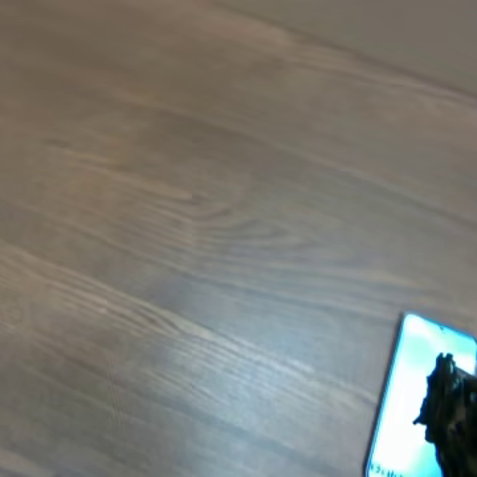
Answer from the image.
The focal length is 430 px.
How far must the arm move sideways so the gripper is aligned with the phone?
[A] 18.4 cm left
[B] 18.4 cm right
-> B
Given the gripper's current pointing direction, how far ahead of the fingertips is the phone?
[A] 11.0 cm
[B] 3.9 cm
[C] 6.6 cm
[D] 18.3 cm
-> D
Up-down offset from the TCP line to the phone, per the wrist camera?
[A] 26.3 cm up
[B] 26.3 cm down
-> B
